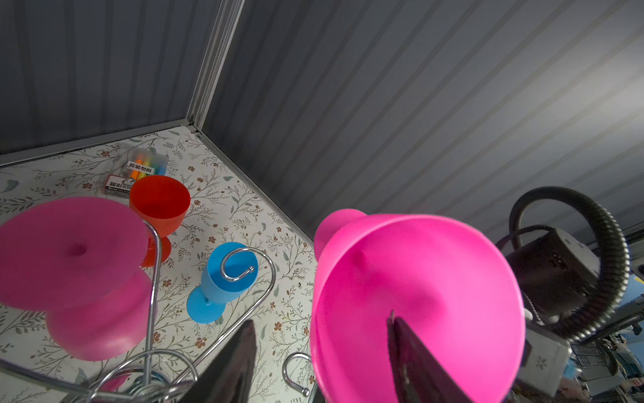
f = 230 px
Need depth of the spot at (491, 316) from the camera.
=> ~10.8 cm
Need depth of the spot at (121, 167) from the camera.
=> ~51.3 cm
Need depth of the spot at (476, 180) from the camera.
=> ~54.8 cm
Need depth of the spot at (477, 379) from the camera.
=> ~10.4 cm
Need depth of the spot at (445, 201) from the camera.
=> ~59.6 cm
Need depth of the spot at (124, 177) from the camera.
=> ~50.0 cm
